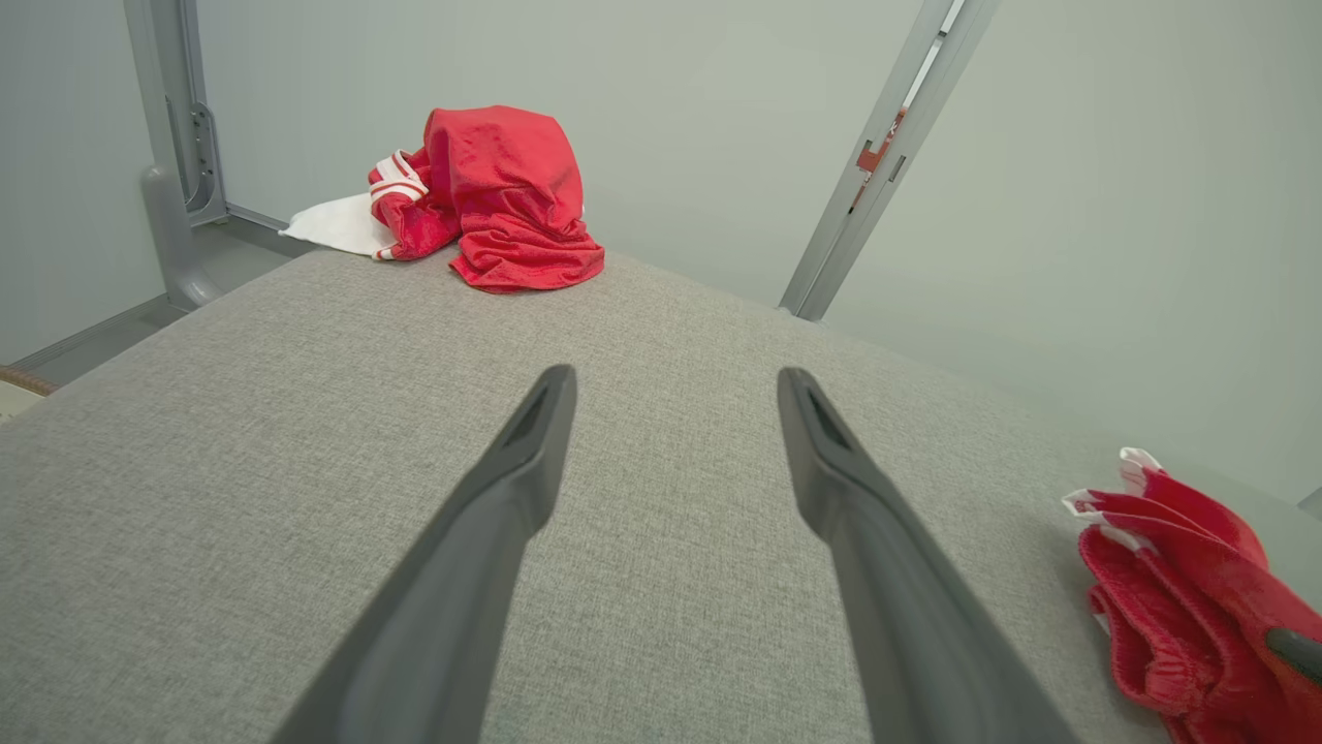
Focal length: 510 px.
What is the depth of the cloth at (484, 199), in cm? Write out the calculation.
Real size ~ 15.2 cm
Edges: (371, 207), (582, 193)
Size in the image = sqrt((582 - 371)**2 + (207 - 193)**2) = 211 px
Distance = focal length * real size / size in the image = 510 * 15.2 / 211 = 36.7 cm
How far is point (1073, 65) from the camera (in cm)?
57.2
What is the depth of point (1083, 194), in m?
0.638
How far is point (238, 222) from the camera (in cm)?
87.3
